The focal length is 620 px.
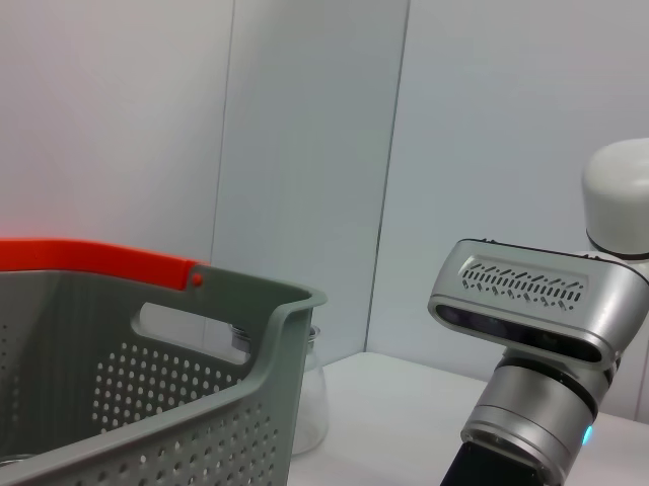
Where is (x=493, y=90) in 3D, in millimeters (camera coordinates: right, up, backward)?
(247, 221, -875)

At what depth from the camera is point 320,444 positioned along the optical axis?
61.5 centimetres

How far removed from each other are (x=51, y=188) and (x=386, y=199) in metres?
0.57

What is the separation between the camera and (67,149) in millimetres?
484

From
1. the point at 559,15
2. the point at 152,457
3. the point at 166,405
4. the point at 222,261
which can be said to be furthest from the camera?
the point at 559,15

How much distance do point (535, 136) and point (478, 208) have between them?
4.90 inches

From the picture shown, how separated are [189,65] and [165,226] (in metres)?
0.15

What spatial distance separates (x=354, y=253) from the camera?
90.6cm

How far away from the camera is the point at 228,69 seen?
0.62 m

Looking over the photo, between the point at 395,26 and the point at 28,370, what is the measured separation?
68.4 centimetres

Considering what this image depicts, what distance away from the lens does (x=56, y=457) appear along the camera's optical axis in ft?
0.70

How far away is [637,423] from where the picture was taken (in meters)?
0.78

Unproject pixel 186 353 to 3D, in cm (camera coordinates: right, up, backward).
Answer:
(-9.6, -7.8, -45.3)

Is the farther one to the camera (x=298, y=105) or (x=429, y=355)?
(x=429, y=355)

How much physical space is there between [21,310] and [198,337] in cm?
20.0

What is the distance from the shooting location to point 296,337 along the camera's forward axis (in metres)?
0.35

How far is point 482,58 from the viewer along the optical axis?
880 mm

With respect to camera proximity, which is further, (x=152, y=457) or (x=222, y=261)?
(x=222, y=261)

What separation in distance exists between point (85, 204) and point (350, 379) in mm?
456

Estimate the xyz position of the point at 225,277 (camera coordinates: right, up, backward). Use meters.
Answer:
(-0.065, -0.022, -0.433)

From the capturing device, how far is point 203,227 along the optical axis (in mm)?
625

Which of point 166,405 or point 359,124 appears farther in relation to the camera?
point 359,124

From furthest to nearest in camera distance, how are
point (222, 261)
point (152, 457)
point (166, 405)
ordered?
point (222, 261) > point (166, 405) > point (152, 457)
